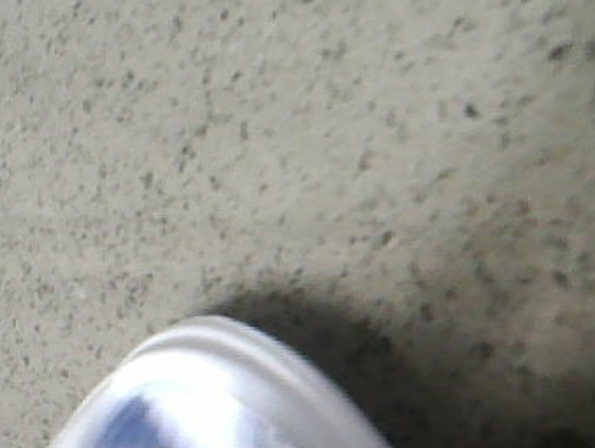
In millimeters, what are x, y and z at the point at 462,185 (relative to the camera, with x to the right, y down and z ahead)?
(26, -6, 136)

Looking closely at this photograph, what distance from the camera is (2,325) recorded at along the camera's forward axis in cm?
24.3

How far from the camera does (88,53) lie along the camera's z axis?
0.213 metres

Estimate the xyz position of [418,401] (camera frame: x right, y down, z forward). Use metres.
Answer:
(0.020, 0.030, 0.141)

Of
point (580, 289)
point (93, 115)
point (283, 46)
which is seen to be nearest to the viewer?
point (580, 289)

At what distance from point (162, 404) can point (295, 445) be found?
0.143 feet

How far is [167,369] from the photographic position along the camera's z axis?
154mm

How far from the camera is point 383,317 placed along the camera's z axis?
0.146 m

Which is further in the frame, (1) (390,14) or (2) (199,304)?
(2) (199,304)

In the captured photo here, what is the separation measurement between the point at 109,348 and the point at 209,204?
0.050 meters

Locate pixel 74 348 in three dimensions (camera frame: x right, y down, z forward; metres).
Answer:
(-0.055, 0.031, 0.217)

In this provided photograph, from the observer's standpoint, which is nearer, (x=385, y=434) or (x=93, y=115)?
(x=385, y=434)

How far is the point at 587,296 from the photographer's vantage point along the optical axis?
4.72 inches

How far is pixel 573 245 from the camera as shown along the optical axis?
0.122 metres

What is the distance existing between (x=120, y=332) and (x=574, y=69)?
0.406 ft

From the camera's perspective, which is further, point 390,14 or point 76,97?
point 76,97

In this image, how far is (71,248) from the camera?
0.717ft

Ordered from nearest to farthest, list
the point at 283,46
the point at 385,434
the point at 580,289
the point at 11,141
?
the point at 580,289
the point at 385,434
the point at 283,46
the point at 11,141

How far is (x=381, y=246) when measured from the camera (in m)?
0.147

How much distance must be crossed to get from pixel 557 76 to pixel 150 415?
9.5cm

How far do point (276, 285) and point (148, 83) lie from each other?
6.0cm

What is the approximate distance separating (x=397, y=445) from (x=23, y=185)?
13.6cm

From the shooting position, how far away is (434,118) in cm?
14.0
